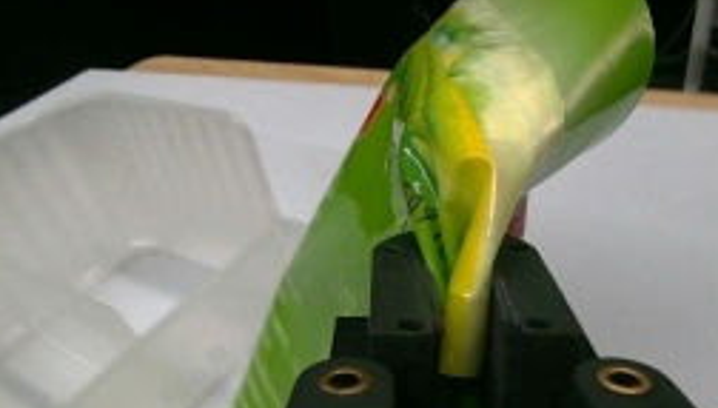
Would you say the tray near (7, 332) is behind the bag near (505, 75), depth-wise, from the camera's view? yes
